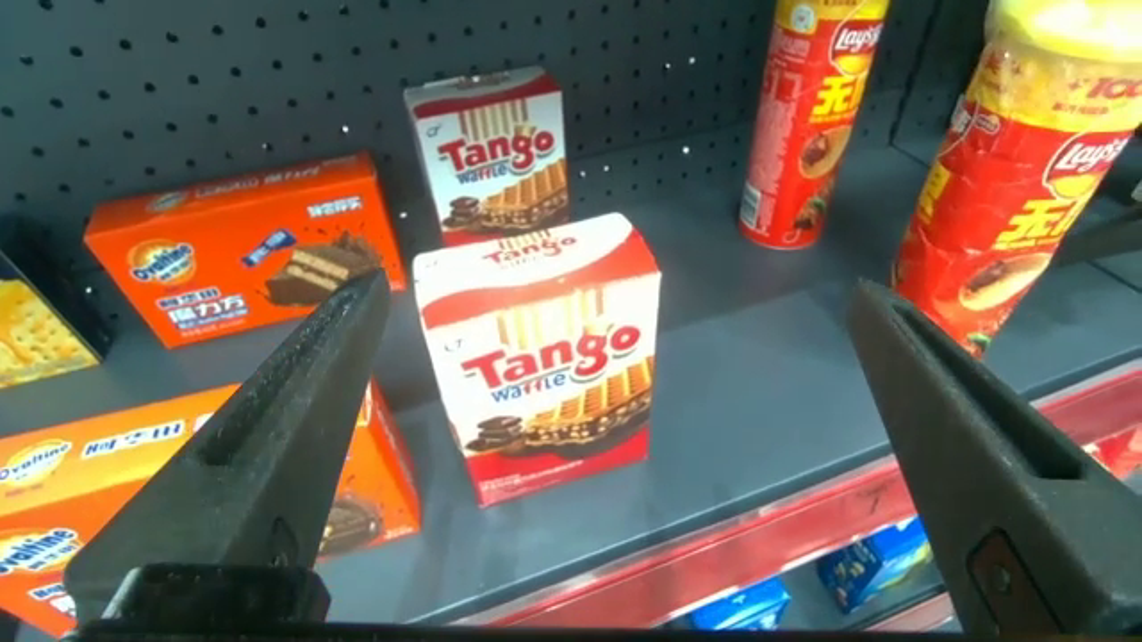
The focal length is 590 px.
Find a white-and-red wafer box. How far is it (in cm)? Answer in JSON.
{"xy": [537, 302], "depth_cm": 23.0}
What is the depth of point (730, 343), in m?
0.402
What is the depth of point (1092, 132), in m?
0.248
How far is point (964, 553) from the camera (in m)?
0.084
